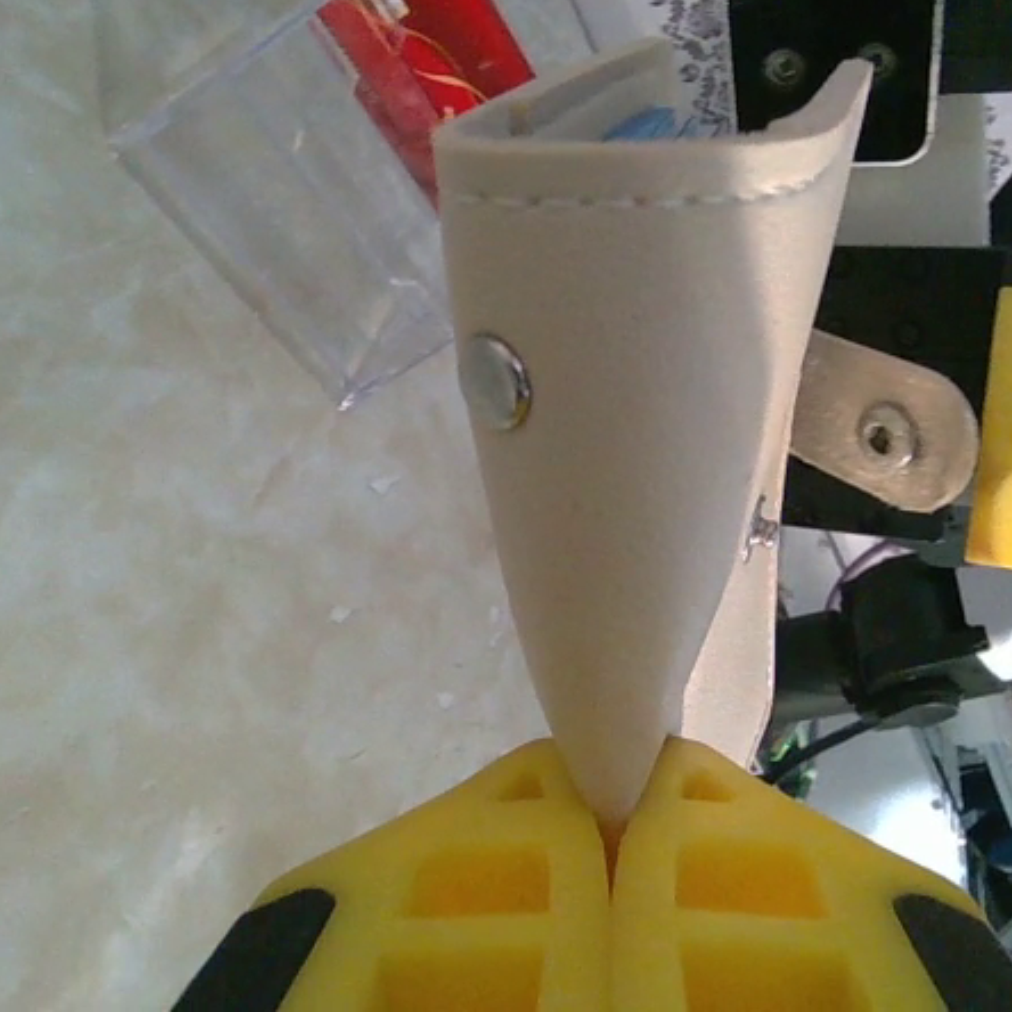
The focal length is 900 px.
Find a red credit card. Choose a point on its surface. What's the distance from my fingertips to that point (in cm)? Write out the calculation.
Where the fingertips would meet: pixel (610, 799), depth ≈ 9.4 cm
Red credit card: pixel (418, 26), depth ≈ 30.0 cm
Forward = object depth - fingertip depth = 30.0 - 9.4 = 20.6 cm
Right of the fingertips ≈ -6.3 cm
Down from the fingertips ≈ -18.5 cm
Distance = sqrt(forward^2 + right^2 + down^2) = sqrt(20.6^2 + (-6.3)^2 + (-18.5)^2) = 28.4 cm
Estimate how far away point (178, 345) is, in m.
0.253
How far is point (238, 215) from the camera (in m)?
0.284
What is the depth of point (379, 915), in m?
0.062
